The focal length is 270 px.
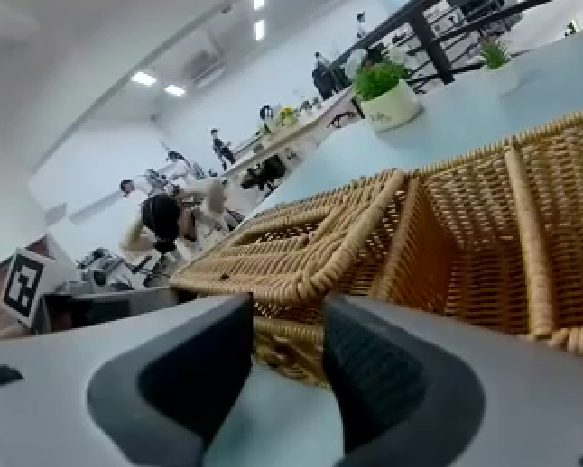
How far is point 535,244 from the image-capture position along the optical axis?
94mm

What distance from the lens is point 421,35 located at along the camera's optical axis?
1084mm

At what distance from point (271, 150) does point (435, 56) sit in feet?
4.04

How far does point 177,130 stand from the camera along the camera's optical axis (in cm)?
515.5

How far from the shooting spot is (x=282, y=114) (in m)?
2.25

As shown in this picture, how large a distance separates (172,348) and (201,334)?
12 mm

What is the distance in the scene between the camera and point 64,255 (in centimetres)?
260.3

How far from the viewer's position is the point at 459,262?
0.20 meters

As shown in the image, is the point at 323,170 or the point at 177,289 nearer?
the point at 177,289

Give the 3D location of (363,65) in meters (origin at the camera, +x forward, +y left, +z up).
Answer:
(0.476, -0.153, 0.339)

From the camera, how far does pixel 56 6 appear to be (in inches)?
65.68

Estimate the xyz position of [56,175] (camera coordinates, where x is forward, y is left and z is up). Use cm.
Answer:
(291.0, 312.4, 58.6)

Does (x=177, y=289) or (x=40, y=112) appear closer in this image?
(x=177, y=289)

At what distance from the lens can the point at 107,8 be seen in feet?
5.90

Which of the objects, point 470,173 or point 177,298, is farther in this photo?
point 177,298

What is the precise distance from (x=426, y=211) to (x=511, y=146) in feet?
0.23

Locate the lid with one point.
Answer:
(302, 233)

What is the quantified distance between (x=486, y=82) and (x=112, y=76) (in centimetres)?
302.4
